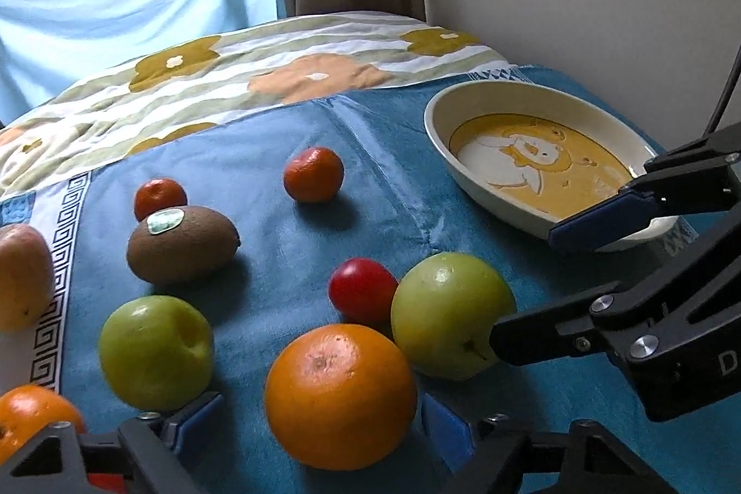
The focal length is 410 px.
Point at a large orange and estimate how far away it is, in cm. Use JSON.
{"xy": [341, 395], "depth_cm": 12.7}
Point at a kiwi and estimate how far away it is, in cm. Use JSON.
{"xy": [182, 245], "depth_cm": 20.6}
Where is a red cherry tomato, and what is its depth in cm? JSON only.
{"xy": [360, 290], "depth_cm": 19.0}
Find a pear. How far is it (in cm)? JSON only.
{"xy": [6, 276], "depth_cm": 18.5}
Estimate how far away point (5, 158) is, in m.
0.739
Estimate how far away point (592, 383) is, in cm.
16.9
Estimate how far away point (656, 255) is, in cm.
21.3
